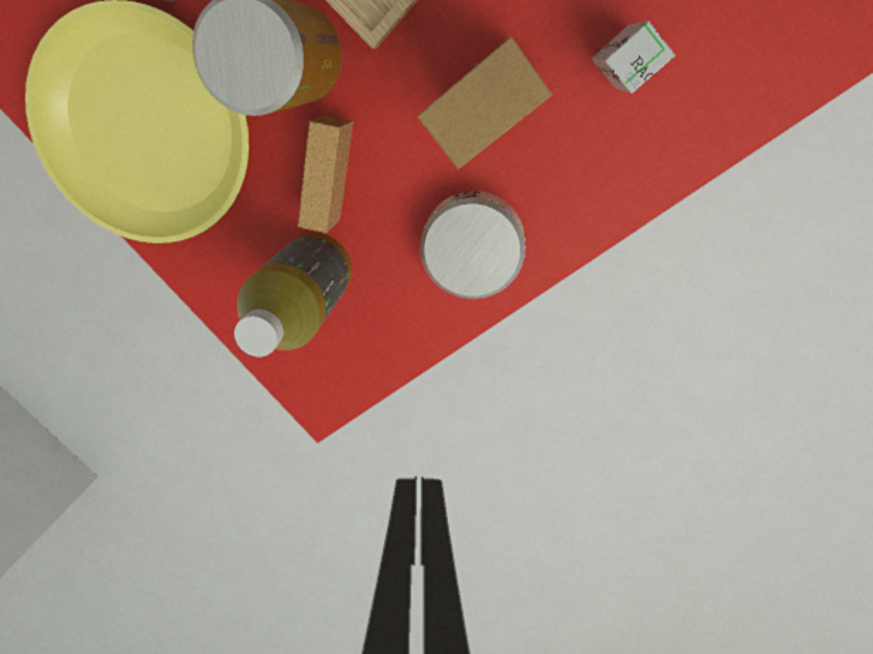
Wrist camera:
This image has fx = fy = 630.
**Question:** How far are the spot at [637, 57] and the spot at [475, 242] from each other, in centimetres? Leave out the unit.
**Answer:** 17.6

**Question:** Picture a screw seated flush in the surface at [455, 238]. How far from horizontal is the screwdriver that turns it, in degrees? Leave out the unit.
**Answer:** 90

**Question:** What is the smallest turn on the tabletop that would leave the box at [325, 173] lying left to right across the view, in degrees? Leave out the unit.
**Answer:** 79

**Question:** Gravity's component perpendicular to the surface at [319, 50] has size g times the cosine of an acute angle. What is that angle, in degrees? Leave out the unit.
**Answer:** 90

